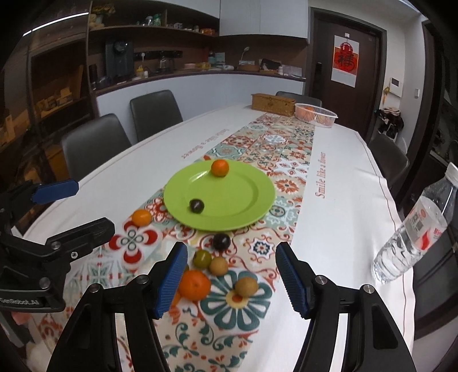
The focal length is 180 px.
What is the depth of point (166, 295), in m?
0.074
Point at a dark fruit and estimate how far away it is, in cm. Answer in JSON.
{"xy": [221, 240], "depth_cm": 25.5}
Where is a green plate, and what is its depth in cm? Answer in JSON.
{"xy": [237, 199], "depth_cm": 34.9}
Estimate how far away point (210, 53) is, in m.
1.837
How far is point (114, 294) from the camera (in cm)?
6.3
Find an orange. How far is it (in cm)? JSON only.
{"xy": [194, 286], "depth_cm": 18.9}
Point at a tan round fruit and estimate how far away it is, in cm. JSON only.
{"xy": [218, 267], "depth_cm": 22.1}
